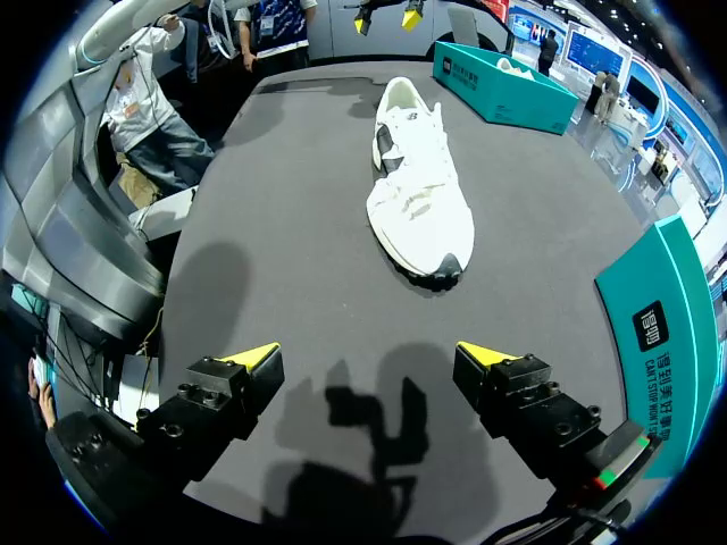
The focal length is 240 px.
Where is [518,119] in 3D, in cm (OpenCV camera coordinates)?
(36.5, -34.6, 42.8)

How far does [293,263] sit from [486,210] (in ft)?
0.861

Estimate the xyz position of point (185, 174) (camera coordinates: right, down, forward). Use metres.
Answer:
(-1.145, -0.547, 1.113)

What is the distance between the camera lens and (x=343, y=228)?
0.947 ft

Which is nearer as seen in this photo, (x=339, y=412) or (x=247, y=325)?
(x=339, y=412)

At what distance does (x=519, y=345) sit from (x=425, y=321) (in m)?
0.110

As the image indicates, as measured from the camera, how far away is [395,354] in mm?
213

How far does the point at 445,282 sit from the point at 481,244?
7.3cm

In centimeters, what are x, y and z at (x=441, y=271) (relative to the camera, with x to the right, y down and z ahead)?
(6.3, 0.9, 20.3)

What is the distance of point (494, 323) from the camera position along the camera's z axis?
223mm

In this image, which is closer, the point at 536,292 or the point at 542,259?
the point at 536,292

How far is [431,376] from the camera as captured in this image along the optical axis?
0.201 meters

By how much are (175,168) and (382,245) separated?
153.5 centimetres

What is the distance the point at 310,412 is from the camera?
0.608 feet

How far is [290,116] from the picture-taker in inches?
18.32

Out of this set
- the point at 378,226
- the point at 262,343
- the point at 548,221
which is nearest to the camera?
the point at 262,343

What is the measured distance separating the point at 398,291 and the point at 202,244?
0.910ft

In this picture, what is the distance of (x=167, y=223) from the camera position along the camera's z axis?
0.617 metres

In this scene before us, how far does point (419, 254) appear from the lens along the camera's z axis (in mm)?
212

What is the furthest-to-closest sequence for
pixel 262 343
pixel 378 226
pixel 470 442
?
pixel 378 226
pixel 262 343
pixel 470 442

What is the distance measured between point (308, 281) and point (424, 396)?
0.167 m

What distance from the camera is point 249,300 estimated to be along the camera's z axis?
0.244 m

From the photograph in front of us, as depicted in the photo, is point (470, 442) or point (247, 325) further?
point (247, 325)
